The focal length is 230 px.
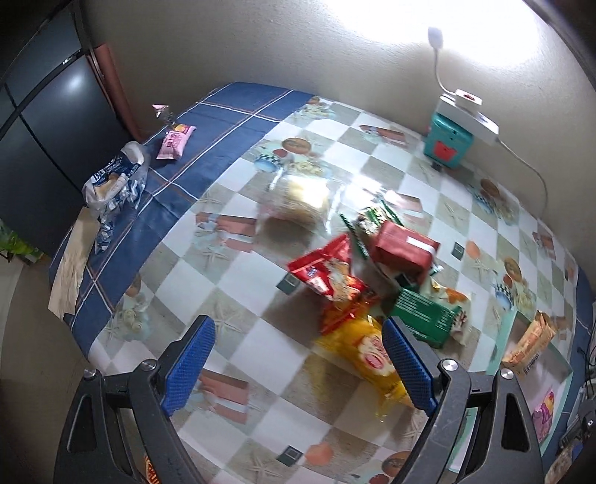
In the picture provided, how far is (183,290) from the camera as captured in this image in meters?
0.256

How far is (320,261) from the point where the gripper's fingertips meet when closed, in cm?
10.5

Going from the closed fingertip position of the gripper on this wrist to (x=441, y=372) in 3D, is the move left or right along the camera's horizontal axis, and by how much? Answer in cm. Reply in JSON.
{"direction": "right", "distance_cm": 5.3}

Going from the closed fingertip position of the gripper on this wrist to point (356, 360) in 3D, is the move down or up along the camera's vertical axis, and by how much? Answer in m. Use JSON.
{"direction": "down", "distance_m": 0.060}

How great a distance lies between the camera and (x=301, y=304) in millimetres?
248

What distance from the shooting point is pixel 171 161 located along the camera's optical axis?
35.7 centimetres

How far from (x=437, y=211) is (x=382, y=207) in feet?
0.311

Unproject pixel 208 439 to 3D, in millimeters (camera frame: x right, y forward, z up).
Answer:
(-98, 179, -204)

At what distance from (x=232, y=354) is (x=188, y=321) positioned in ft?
0.220

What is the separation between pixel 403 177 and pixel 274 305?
276 millimetres

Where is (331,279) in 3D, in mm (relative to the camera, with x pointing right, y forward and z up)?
(33, 219, -22)

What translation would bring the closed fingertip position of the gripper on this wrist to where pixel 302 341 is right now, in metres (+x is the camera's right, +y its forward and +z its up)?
(0.006, 0.101, -0.056)

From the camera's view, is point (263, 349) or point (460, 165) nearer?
point (263, 349)

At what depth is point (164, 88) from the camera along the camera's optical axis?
2.101 feet

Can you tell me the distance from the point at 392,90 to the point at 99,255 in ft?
2.026

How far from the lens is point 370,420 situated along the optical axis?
0.190 m

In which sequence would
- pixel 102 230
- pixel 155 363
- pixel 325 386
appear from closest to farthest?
pixel 155 363
pixel 325 386
pixel 102 230

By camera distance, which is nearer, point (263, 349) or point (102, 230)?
point (263, 349)

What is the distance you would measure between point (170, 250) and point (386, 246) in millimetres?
270

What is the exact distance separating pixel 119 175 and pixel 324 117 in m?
0.408

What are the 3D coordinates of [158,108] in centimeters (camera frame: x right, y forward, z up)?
(-24.1, 28.1, 25.6)

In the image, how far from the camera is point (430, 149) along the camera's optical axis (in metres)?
0.334

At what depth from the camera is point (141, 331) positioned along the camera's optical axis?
0.761ft

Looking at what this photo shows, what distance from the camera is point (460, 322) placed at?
20.7 centimetres

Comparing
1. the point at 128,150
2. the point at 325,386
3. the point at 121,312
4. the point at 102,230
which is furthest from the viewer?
the point at 128,150

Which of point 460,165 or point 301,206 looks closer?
point 301,206

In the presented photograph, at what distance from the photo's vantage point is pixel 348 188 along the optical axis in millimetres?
313
